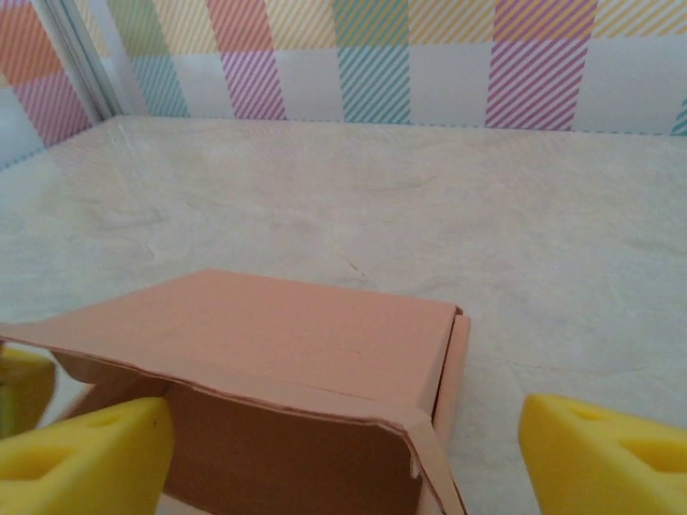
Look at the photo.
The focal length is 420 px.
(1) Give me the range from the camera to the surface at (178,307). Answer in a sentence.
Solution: The surface at (178,307) appears at a camera distance of 18.1 cm.
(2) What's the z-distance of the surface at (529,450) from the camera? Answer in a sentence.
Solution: In this image, the depth of the surface at (529,450) is roughly 9.0 cm.
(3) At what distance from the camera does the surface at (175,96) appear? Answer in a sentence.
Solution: The surface at (175,96) appears at a camera distance of 63.7 cm.
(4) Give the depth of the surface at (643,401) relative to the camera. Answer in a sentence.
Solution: The estimated depth of the surface at (643,401) from the camera is 18.9 cm.
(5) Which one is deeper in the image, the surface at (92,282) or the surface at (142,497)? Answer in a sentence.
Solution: Depth comparison of the surface at (142,497) and the surface at (92,282): the farther is the surface at (92,282).
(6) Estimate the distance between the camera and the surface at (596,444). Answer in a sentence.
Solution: Looking through the camera, the surface at (596,444) is about 6.7 cm away.
